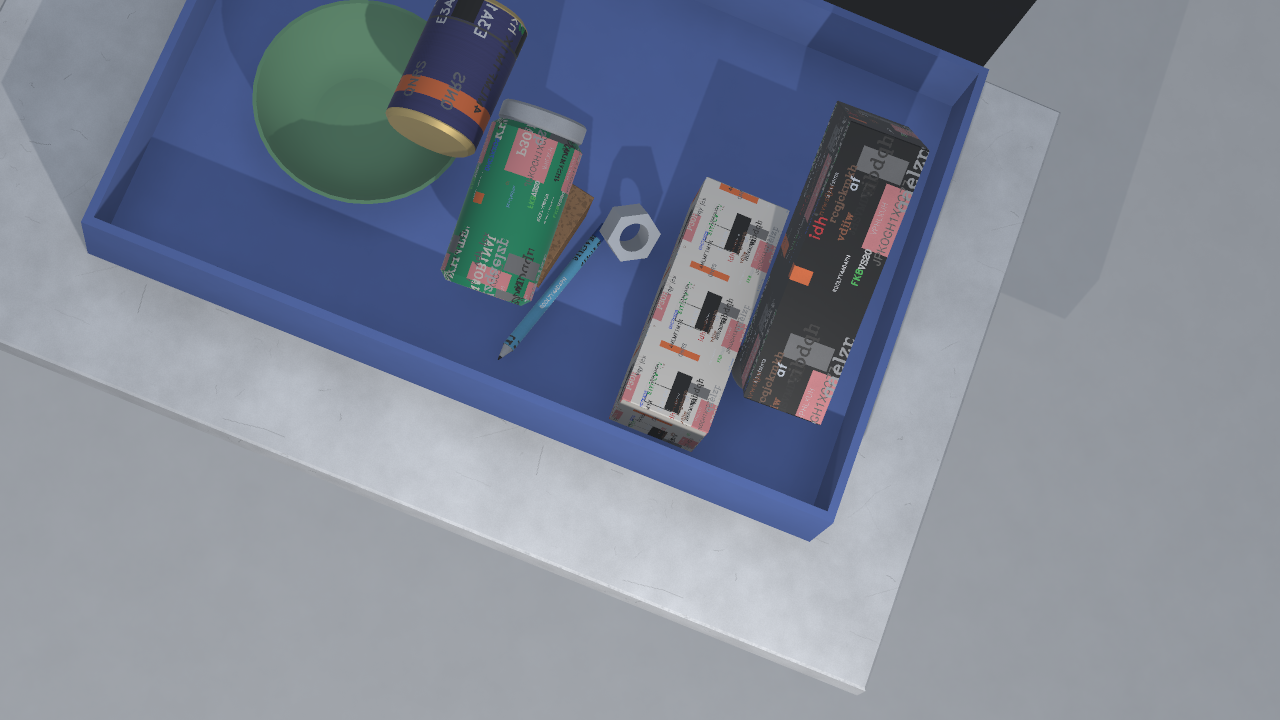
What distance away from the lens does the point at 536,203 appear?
65.79 inches

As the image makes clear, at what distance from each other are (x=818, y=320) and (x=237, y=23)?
1.795 ft

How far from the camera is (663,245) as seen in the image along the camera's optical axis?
5.938 feet

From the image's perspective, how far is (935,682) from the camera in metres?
2.689

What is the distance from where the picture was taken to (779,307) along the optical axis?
1591mm

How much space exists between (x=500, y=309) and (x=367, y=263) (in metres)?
0.110

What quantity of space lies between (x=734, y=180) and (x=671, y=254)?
8.4 centimetres

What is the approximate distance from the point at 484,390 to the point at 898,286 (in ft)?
1.127

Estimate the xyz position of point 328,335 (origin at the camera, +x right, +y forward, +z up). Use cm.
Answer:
(-23.5, 170.9, 1.9)

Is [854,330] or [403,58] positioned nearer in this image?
[854,330]

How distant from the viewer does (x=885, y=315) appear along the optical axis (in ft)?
5.892

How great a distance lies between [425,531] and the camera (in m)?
2.636

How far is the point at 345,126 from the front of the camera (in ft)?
5.865

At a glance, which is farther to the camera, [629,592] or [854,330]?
[629,592]

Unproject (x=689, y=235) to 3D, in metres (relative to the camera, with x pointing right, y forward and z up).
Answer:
(0.038, 1.746, 0.096)

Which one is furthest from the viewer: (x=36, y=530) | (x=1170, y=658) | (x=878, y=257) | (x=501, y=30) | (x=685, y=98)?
(x=1170, y=658)

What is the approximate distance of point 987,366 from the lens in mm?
2807
